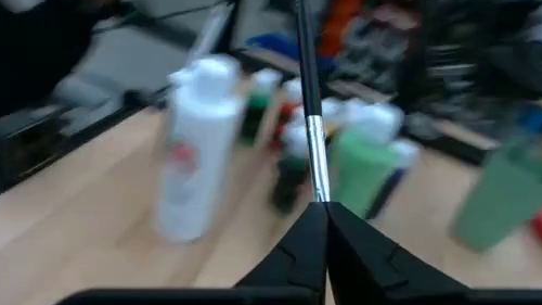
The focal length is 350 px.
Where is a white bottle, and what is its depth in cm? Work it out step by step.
Pixel: (204, 103)
Edge pixels: (165, 146), (230, 154)
Size in the image = sqrt((230 - 165)^2 + (154 - 146)^2) = 65 px
Physical size: about 5.0 cm
Depth = focal length * physical size / size in the image = 350 * 5.0 / 65 = 26.9 cm
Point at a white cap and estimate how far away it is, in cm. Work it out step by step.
Pixel: (409, 148)
Edge pixels: (401, 139), (412, 163)
Size in the image = sqrt((412 - 401)^2 + (163 - 139)^2) = 26 px
Physical size: about 3.0 cm
Depth = focal length * physical size / size in the image = 350 * 3.0 / 26 = 40.4 cm
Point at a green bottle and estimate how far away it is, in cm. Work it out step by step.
Pixel: (365, 160)
Edge pixels: (336, 140), (392, 171)
Size in the image = sqrt((392 - 336)^2 + (171 - 140)^2) = 64 px
Physical size: about 5.1 cm
Depth = focal length * physical size / size in the image = 350 * 5.1 / 64 = 27.9 cm
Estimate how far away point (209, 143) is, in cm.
25.7
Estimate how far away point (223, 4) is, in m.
0.619
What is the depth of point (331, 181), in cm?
29.2
